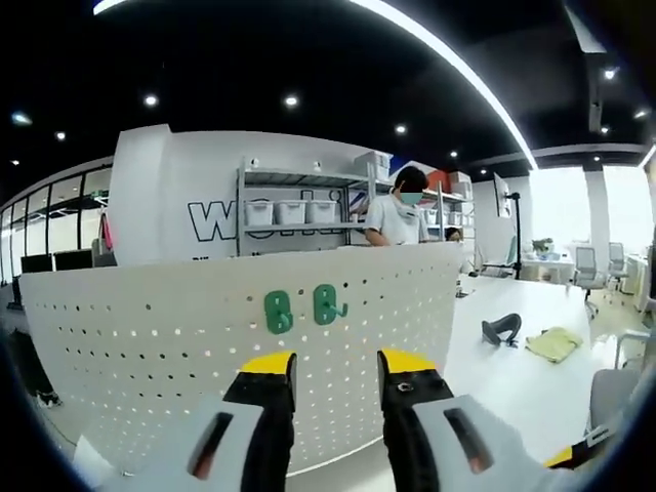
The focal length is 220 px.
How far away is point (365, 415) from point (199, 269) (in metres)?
0.32

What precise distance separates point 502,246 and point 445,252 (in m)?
5.35

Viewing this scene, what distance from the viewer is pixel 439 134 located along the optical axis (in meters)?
3.06

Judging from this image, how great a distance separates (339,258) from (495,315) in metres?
0.98

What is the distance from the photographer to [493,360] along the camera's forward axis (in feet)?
1.53

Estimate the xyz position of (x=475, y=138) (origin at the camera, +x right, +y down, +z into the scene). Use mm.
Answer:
(2654, -2098, 3014)

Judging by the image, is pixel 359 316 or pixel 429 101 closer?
pixel 359 316

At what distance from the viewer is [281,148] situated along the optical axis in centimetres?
257.9

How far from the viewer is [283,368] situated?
88 millimetres

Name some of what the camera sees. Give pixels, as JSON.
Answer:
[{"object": "white pegboard", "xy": [154, 338]}]

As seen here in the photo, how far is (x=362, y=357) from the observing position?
0.839 ft

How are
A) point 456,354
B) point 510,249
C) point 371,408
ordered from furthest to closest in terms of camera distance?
point 510,249, point 456,354, point 371,408

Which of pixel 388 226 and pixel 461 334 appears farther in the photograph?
pixel 388 226

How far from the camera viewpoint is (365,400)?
266 mm

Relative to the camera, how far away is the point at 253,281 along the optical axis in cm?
18.9

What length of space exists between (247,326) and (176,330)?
0.07 m

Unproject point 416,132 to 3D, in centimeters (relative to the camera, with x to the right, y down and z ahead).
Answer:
(139.0, -197.0, 303.6)

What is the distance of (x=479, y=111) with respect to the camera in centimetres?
222.3
